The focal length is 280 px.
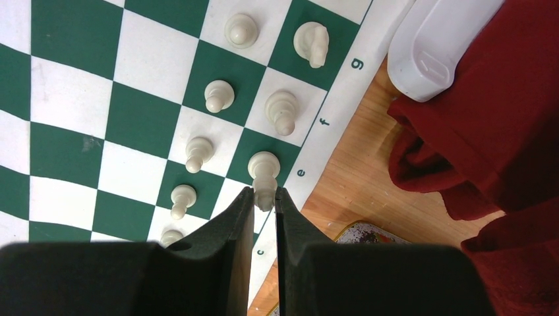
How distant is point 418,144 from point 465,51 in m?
0.052

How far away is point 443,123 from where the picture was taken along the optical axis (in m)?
0.128

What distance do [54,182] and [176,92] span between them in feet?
0.332

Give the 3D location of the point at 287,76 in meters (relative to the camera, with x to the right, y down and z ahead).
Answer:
(0.006, -0.043, 0.154)

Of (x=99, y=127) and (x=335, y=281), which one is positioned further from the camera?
(x=99, y=127)

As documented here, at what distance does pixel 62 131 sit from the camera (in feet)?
0.527

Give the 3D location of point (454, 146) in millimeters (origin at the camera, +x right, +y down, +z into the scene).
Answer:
(78, -4, 124)

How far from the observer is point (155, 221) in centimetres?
19.4

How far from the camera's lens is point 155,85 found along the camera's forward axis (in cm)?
15.2

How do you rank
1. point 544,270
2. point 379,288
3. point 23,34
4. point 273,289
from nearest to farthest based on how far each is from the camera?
point 379,288, point 544,270, point 23,34, point 273,289

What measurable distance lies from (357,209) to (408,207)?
37mm

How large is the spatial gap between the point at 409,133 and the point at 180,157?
0.449ft

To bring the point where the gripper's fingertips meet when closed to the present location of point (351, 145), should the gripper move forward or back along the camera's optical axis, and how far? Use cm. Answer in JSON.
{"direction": "forward", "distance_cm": 2.8}

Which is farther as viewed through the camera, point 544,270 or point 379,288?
point 544,270

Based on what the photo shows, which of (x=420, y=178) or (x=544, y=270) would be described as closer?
(x=544, y=270)

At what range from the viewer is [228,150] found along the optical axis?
17.3 centimetres

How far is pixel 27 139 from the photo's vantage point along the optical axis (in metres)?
0.161

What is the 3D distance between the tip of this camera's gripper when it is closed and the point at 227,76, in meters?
0.066

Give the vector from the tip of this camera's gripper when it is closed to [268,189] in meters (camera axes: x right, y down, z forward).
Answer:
(0.002, -0.002, -0.002)

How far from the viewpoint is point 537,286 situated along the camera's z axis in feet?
0.341

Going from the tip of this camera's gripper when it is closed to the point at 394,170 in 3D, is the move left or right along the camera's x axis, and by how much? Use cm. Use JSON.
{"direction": "right", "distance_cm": 7.6}

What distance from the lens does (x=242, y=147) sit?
17.2cm

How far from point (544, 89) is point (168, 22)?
0.168 m

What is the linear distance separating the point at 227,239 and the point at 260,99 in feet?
0.321

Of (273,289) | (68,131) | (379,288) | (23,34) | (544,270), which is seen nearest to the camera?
(379,288)

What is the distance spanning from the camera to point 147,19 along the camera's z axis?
0.450ft

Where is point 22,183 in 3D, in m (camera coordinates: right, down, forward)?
(-0.158, 0.017, 0.174)
